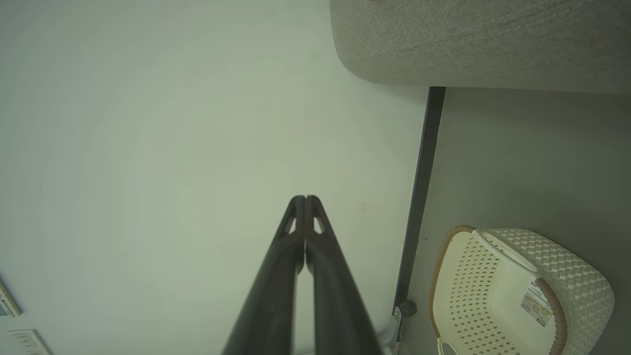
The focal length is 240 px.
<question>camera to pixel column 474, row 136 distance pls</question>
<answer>55.2 centimeters.</answer>
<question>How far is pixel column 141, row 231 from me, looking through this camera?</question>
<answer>64.0 centimeters.</answer>
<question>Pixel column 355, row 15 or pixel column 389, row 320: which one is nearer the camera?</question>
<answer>Pixel column 355, row 15.</answer>
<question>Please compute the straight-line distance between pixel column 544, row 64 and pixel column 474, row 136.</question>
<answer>46.2 centimeters.</answer>
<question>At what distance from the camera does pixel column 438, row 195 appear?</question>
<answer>70.2 centimeters.</answer>
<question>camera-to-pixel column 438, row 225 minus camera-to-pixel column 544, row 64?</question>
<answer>57.1 centimeters.</answer>
